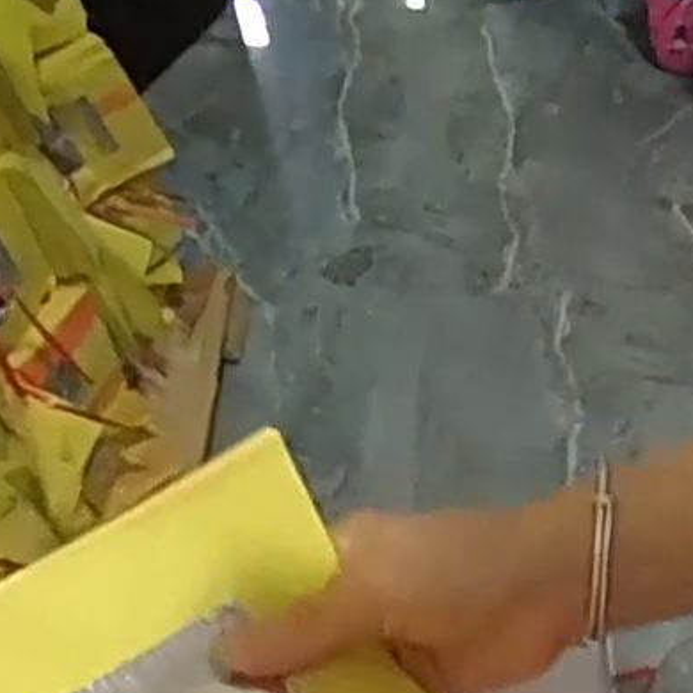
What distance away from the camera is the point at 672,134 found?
74.41 inches

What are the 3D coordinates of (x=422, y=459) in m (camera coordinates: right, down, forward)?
(0.104, 0.151, 1.577)

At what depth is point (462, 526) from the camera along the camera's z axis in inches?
15.21

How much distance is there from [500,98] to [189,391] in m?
0.805

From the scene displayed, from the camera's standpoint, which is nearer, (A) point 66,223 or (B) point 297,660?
(B) point 297,660

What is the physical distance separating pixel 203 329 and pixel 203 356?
44mm

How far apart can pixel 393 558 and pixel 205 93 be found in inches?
67.72

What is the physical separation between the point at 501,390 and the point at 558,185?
0.436m

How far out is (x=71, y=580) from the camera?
392 mm

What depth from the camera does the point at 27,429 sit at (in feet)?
3.705

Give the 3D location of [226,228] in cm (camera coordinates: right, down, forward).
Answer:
(-19.4, -19.3, 187.7)

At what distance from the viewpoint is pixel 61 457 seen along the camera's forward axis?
1162 millimetres

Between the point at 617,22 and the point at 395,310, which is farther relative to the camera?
the point at 617,22

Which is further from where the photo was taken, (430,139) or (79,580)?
(430,139)

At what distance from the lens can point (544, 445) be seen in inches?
61.61

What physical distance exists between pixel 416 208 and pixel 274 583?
1500 mm

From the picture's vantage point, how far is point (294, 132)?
2.138m

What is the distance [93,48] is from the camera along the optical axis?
1210 millimetres

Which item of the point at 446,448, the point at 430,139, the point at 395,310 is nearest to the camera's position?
the point at 446,448

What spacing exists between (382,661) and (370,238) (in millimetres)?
1454

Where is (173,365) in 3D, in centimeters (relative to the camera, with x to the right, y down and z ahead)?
(-22.7, 2.2, 155.6)

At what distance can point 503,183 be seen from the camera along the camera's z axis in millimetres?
1894

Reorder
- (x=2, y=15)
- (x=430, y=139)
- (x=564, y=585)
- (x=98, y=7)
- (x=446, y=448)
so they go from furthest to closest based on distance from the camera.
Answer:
1. (x=98, y=7)
2. (x=430, y=139)
3. (x=446, y=448)
4. (x=2, y=15)
5. (x=564, y=585)
